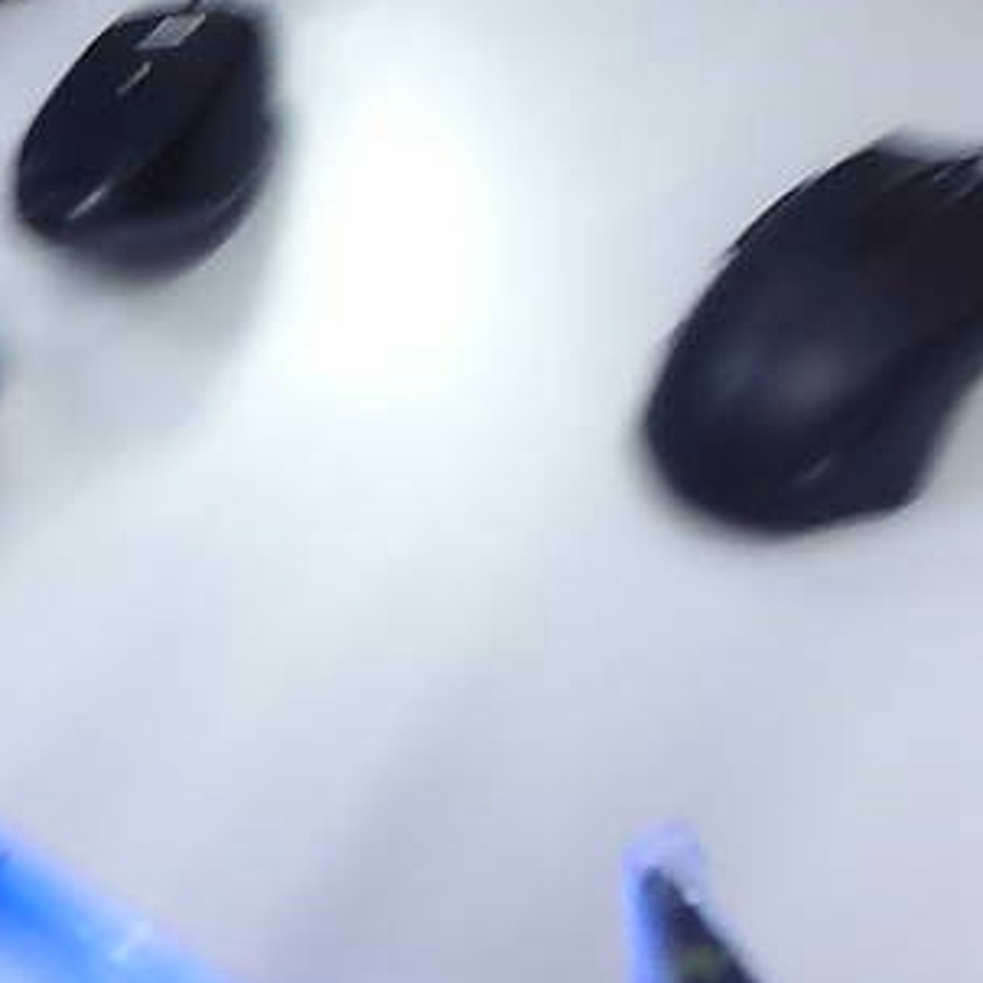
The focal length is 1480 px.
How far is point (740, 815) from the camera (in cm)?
29.4
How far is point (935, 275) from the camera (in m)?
0.328
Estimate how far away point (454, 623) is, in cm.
33.1
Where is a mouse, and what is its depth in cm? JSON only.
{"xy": [877, 291], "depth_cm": 32.5}
